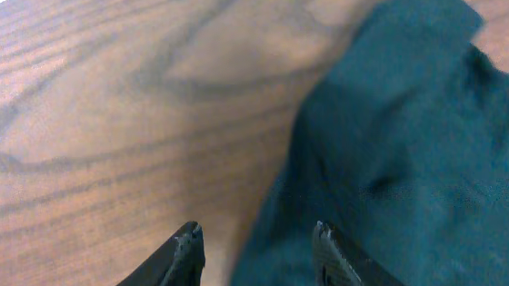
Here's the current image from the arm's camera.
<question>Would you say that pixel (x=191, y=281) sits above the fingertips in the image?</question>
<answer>no</answer>
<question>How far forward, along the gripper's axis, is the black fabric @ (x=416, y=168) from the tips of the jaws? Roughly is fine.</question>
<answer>4 centimetres</answer>
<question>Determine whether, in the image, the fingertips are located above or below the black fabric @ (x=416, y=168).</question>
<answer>below</answer>
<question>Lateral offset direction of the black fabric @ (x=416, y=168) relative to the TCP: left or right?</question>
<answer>right</answer>
